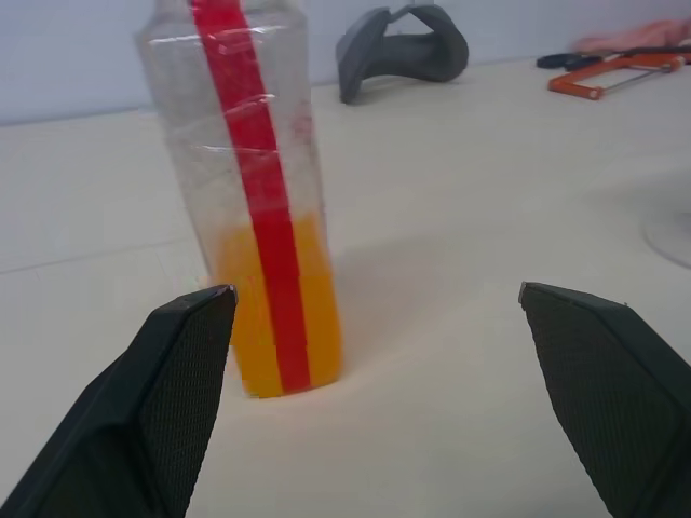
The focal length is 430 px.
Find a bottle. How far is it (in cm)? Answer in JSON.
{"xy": [224, 62], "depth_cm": 11.8}
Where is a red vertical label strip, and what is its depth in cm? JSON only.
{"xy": [221, 24], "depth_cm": 11.5}
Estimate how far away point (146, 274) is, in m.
0.257
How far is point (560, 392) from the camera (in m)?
0.087
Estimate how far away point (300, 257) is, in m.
0.147
